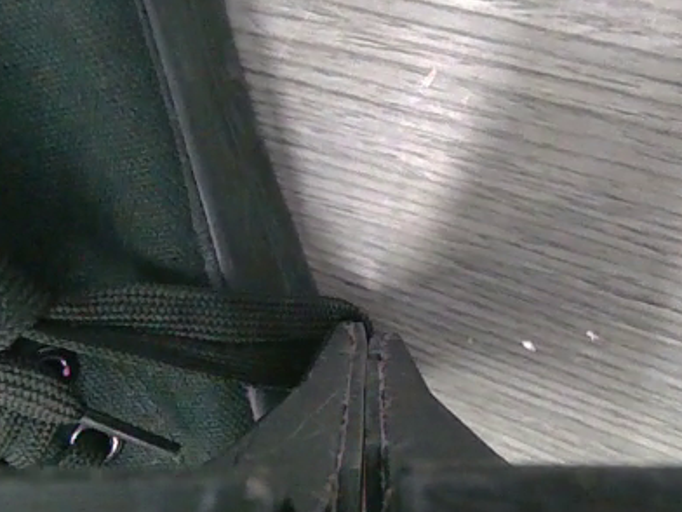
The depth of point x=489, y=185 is 13.2 centimeters.
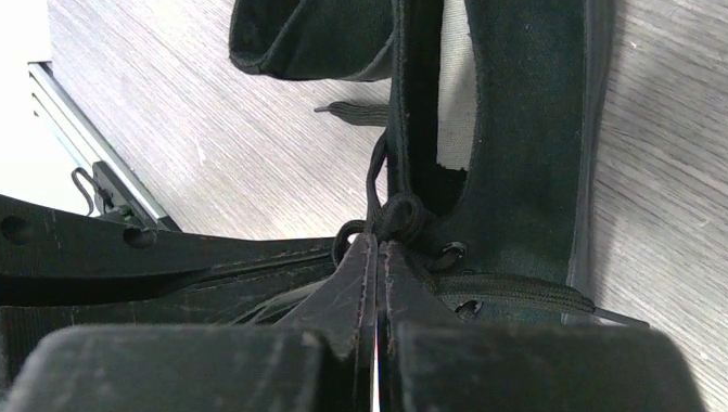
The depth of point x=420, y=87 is 16.1 centimeters.
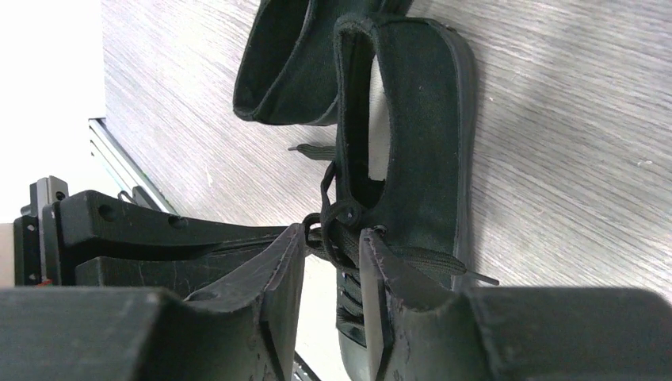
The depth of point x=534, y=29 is 16.4 centimeters.
